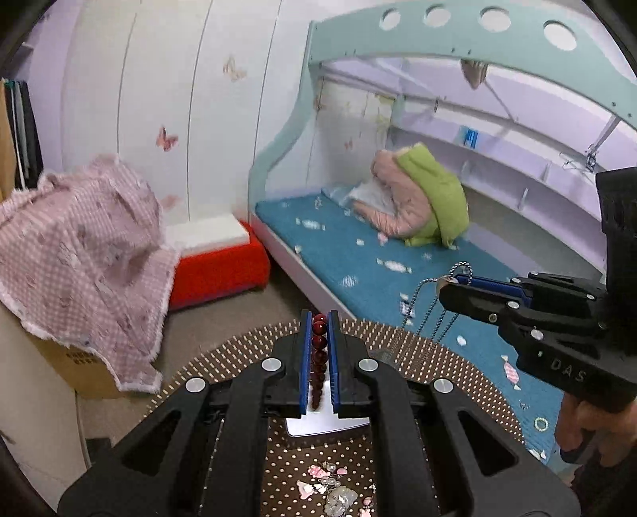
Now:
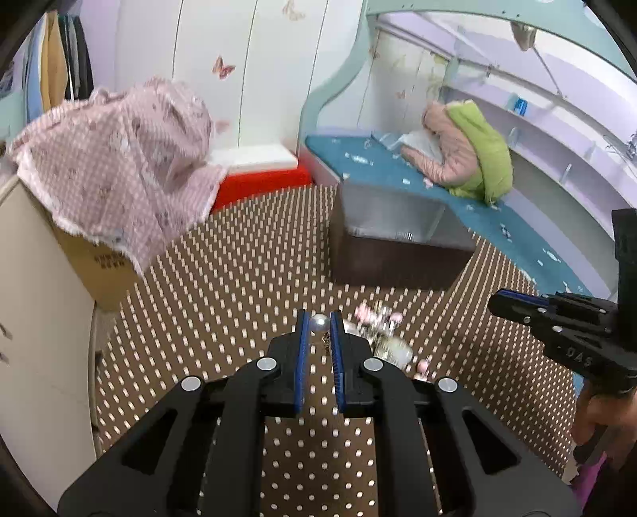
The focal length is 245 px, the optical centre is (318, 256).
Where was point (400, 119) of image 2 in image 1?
[349, 170]
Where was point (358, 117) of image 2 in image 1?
[306, 174]
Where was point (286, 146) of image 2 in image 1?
[237, 216]
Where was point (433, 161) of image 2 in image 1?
[386, 214]
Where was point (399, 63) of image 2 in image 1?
[344, 111]
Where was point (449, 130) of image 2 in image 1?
[399, 180]
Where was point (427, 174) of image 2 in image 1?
[381, 228]
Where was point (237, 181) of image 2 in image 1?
[192, 262]
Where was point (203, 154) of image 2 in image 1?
[154, 239]
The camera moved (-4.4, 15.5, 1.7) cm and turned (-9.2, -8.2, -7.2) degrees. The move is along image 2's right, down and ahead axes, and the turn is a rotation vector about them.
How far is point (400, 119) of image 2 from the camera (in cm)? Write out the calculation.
Same point in image 1: (349, 170)
Lens distortion: too large to triangulate
Estimated depth ≈ 156.5 cm
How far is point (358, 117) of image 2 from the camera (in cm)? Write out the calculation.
Same point in image 1: (306, 174)
Lens distortion: too large to triangulate
Estimated depth ≈ 144.7 cm
